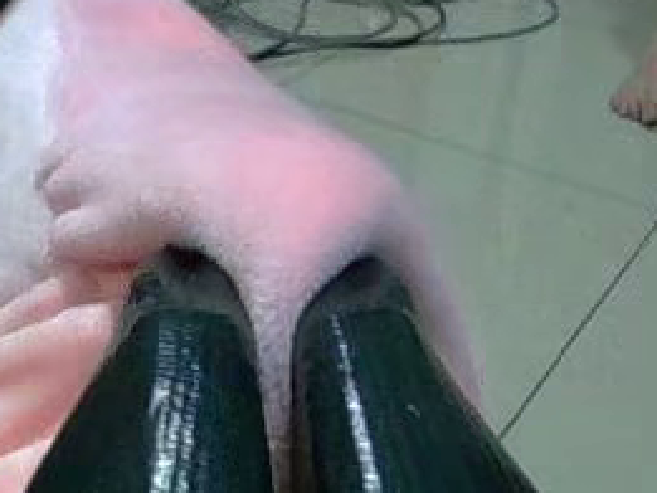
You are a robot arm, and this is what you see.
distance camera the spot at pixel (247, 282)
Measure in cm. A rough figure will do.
The spot at pixel (247, 282) has a depth from the camera of 8 cm.
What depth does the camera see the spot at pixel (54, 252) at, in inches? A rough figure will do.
In this image, the depth of the spot at pixel (54, 252) is roughly 5 in.
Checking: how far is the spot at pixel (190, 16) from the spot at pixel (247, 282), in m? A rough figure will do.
Measured in 3D, the distance from the spot at pixel (190, 16) to the spot at pixel (247, 282) is 0.11 m.
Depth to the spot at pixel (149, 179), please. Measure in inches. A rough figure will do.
The distance from the camera to the spot at pixel (149, 179) is 4 in.
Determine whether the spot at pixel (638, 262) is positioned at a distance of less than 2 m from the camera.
yep
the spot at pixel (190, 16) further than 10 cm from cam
yep
